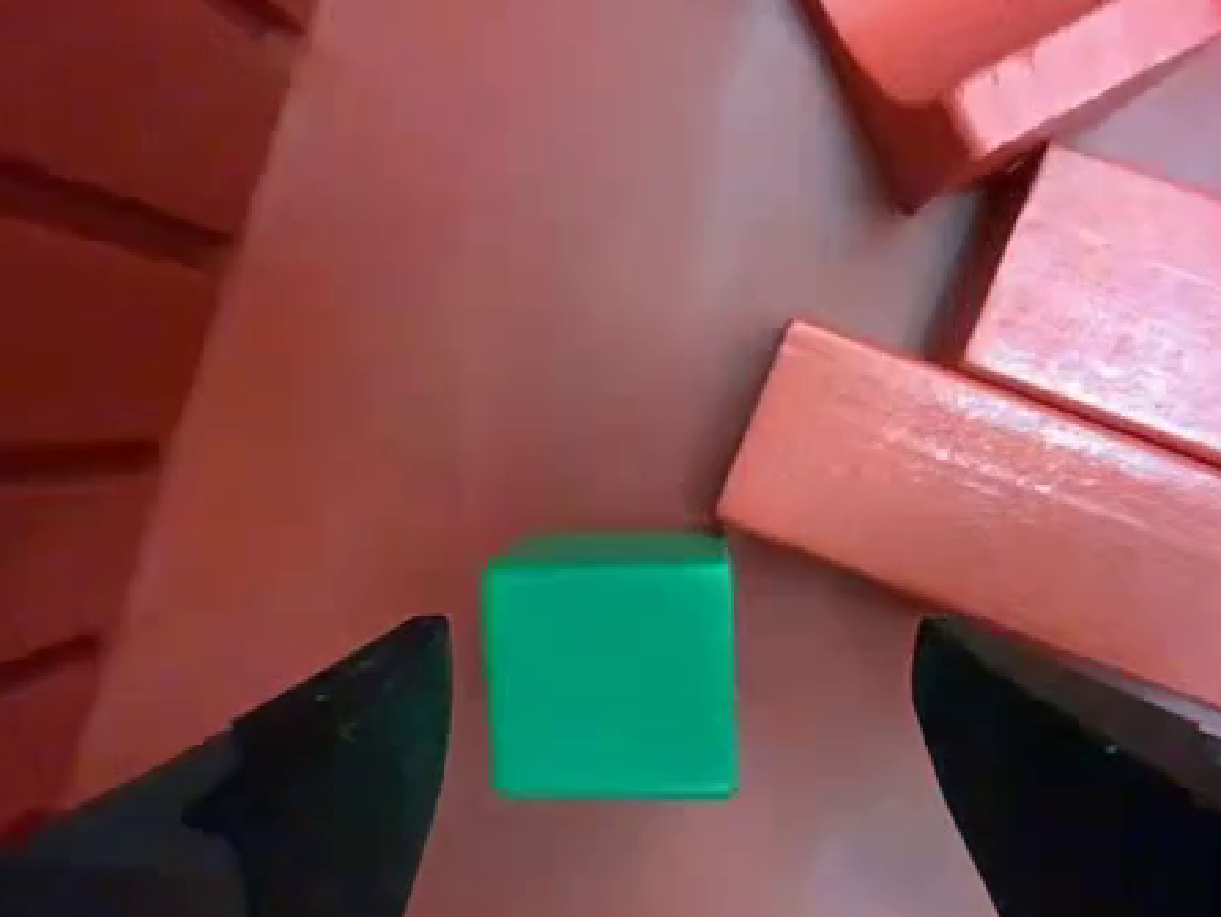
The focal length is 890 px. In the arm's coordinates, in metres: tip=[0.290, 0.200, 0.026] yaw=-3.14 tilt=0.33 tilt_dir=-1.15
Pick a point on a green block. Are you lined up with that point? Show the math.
Green block: pixel (606, 603)
Where the gripper would land: (686, 655)
Offset right in the picture ≈ -0.010 m
Offset up in the picture ≈ 0.006 m
Picture right, in the arm's axes = (cos(yaw), sin(yaw)) = (cos(-3.14), sin(-3.14)) = (-1.000, -0.002)
Picture up, in the arm's axes = (-sin(yaw), cos(yaw)) = (0.002, -1.000)
Move = offset right × picture right + offset up × picture up = -0.010 × (-1.000, -0.002) + 0.006 × (0.002, -1.000) = (0.010, -0.006) m
New position = tip + move = (0.290, 0.200) + (0.010, -0.006) = (0.300, 0.194) m
Length of the move = √(0.010² + (-0.006)²) = 0.012 m
Lined up (within 0.02 m)? 0.012 < 0.02, so yes
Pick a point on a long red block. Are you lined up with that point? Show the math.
Long red block: pixel (1219, 329)
Where the gripper would land: (686, 655)
Offset right in the picture ≈ 0.068 m
Offset up in the picture ≈ 0.040 m
Picture right, in the arm's axes = (cos(yaw), sin(yaw)) = (cos(-3.14), sin(-3.14)) = (-1.000, -0.002)
Picture up, in the arm's axes = (-sin(yaw), cos(yaw)) = (0.002, -1.000)
Move = offset right × picture right + offset up × picture up = 0.068 × (-1.000, -0.002) + 0.040 × (0.002, -1.000) = (-0.068, -0.040) m
New position = tip + move = (0.290, 0.200) + (-0.068, -0.040) = (0.222, 0.160) m
Length of the move = √((-0.068)² + (-0.040)²) = 0.079 m
Lined up (within 0.02 m)? 0.079 ≥ 0.02, so no
